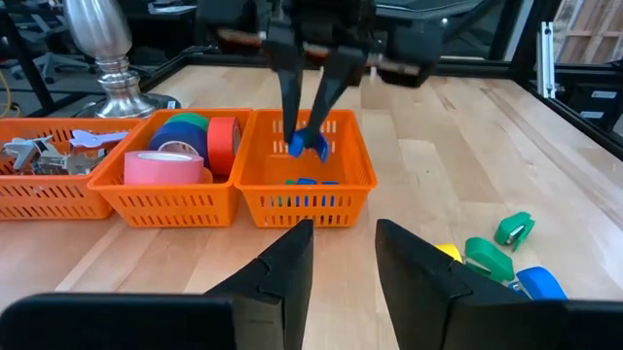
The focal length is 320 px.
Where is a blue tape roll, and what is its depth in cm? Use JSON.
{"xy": [178, 131], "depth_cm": 31.5}
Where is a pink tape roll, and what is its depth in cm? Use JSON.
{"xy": [154, 168], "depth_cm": 26.1}
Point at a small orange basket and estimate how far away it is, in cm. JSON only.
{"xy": [282, 203], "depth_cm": 26.4}
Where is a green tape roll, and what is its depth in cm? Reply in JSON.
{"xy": [193, 118], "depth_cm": 34.0}
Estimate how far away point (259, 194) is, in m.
0.257
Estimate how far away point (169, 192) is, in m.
0.257
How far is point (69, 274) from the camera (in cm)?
24.9
